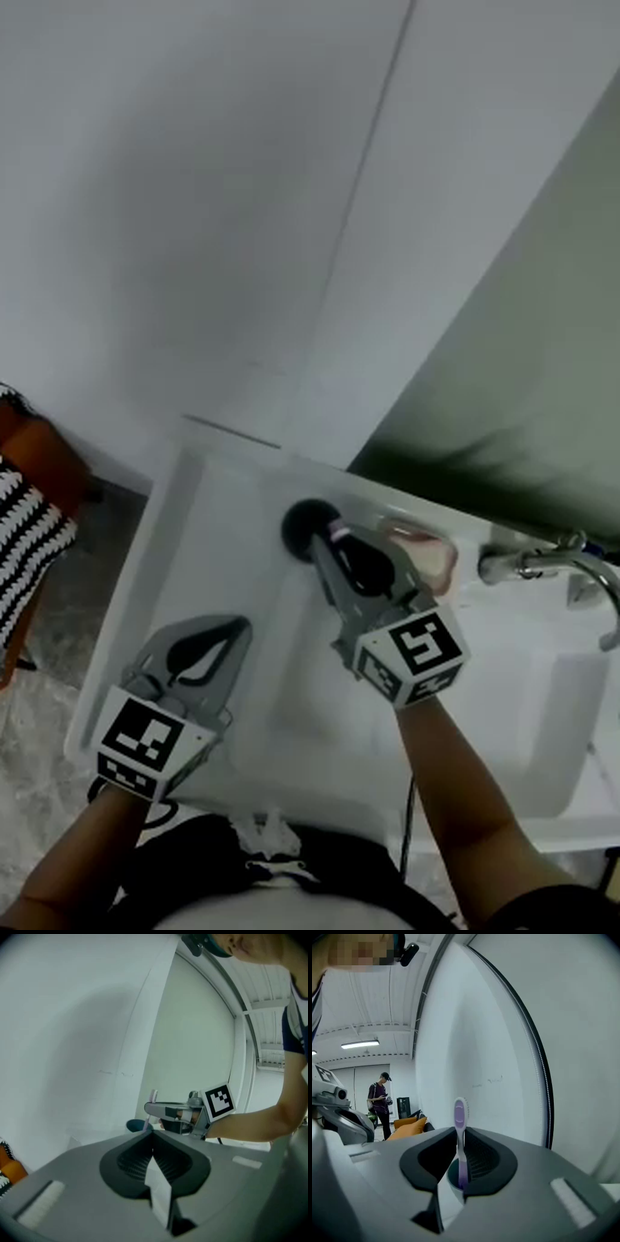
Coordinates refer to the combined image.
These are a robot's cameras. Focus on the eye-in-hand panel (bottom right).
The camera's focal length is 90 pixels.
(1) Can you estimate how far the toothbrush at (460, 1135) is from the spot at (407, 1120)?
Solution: 216.0 cm
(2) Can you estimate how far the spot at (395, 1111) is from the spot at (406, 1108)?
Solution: 85.3 cm
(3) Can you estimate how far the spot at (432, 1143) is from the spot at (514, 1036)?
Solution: 23.0 cm
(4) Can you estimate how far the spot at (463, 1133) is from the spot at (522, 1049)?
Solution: 20.9 cm
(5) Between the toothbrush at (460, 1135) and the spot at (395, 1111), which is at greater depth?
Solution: The spot at (395, 1111)
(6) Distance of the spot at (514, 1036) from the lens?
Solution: 16.7 cm
